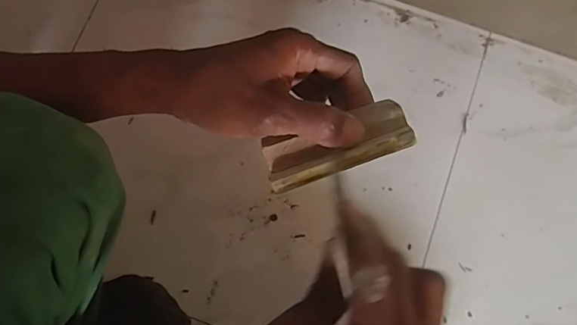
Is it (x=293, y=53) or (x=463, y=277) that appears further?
(x=463, y=277)

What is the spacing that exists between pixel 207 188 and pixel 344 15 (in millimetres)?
348

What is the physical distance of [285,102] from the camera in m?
0.30

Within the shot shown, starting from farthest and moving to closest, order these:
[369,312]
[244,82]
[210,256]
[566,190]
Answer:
[566,190], [210,256], [244,82], [369,312]

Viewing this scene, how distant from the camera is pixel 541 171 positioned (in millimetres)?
687

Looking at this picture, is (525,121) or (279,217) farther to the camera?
(525,121)

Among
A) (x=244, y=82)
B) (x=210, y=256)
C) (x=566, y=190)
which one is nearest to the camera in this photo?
(x=244, y=82)

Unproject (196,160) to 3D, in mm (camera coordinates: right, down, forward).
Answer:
(-132, -3, 639)

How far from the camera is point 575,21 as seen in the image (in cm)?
67.1

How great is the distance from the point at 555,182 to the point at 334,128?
1.704 ft

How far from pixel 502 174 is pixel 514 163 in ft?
0.09

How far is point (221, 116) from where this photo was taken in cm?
29.7

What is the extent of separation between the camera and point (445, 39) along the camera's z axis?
72.6 centimetres

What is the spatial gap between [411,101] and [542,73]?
21.3cm

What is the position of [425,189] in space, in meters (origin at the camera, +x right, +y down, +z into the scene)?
(0.196, 0.040, 0.665)

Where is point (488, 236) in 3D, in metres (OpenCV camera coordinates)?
(0.282, 0.106, 0.659)

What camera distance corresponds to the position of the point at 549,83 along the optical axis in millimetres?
719

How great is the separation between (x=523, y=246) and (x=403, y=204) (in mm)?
176

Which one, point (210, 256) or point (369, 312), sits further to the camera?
point (210, 256)

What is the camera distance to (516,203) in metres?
0.67

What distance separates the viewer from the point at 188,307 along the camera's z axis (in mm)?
594

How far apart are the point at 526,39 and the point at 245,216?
1.674 feet

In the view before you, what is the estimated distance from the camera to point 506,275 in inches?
25.37
